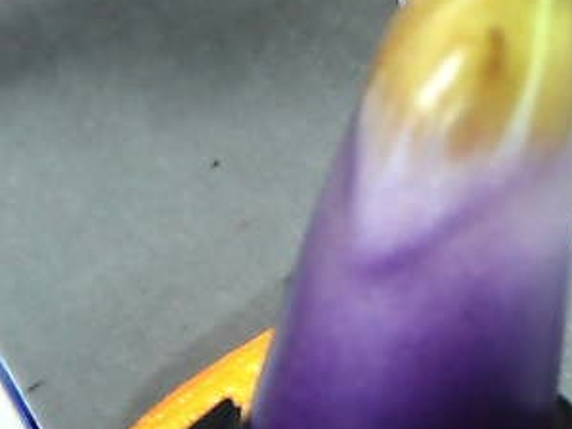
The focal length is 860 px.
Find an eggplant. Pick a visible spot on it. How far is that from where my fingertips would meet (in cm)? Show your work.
Where the fingertips would meet: at (389, 423), depth ≈ 12.3 cm
Eggplant: at (402, 405), depth ≈ 8.8 cm
Ahead = object depth - fingertip depth = 8.8 - 12.3 = -3.5 cm
Right of the fingertips ≈ 0.1 cm
Down from the fingertips ≈ -1.0 cm
Distance = √(ahead² + right² + down²) = √((-3.5)² + 0.1² + (-1.0)²) = 3.6 cm
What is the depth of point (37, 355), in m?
0.459
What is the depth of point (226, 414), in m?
0.114
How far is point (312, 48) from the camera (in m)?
0.556
